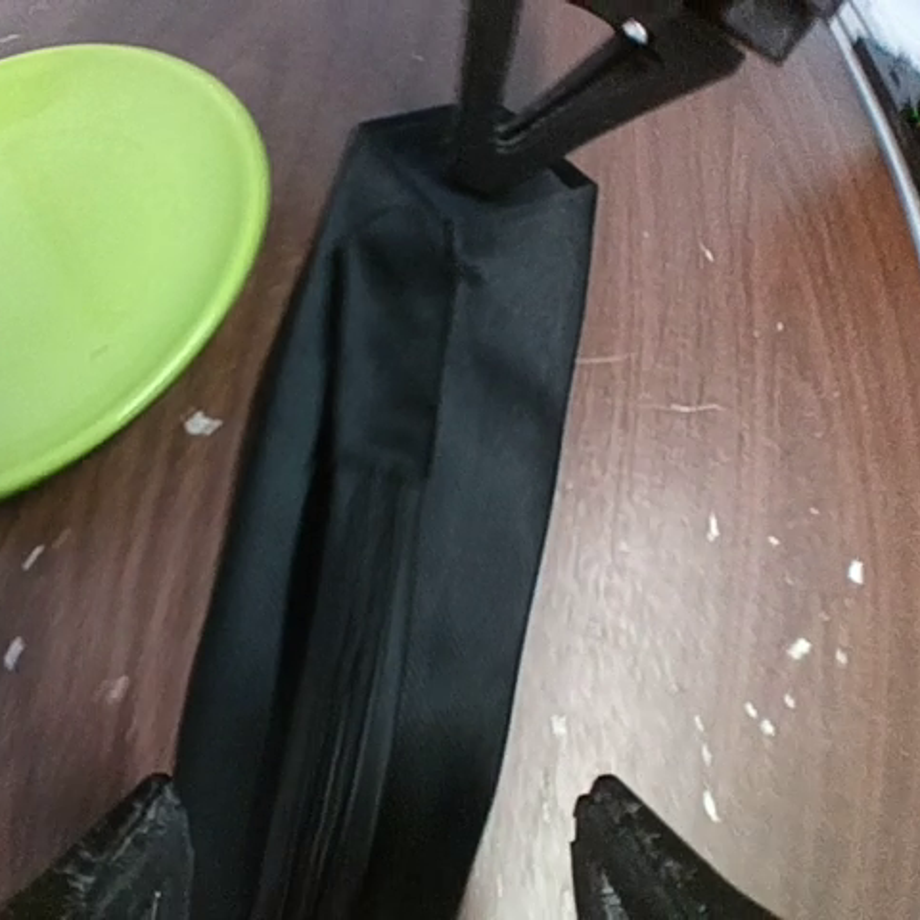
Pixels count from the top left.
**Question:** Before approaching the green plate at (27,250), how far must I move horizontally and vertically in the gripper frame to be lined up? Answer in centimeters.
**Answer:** It's 9.6cm left and 8.1cm up.

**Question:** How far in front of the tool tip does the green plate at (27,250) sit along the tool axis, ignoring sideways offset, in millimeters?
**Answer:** The green plate at (27,250): 98mm.

